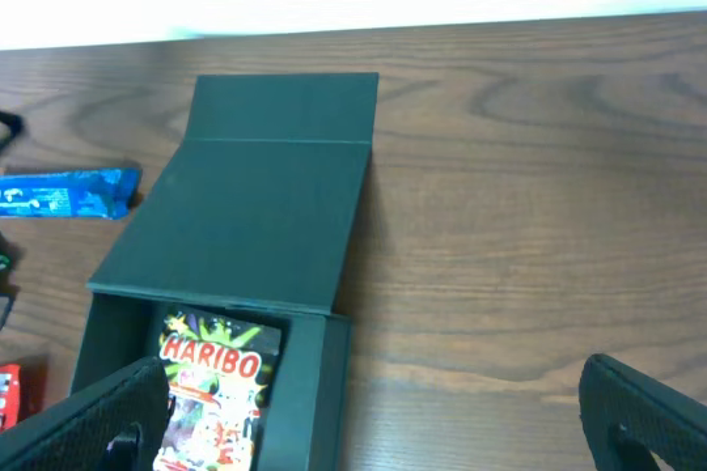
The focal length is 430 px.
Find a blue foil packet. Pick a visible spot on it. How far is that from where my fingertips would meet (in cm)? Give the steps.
Where the fingertips would meet: at (367, 389), depth ≈ 9.5 cm
Blue foil packet: at (81, 194), depth ≈ 41.1 cm
Ahead = object depth - fingertip depth = 41.1 - 9.5 = 31.6 cm
Right of the fingertips ≈ -27.9 cm
Down from the fingertips ≈ -7.3 cm
Straight-line distance = sqrt(ahead^2 + right^2 + down^2) = sqrt(31.6^2 + (-27.9)^2 + (-7.3)^2) = 42.8 cm
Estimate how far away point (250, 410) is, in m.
0.35
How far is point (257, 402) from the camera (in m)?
0.35
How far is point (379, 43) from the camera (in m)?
0.44
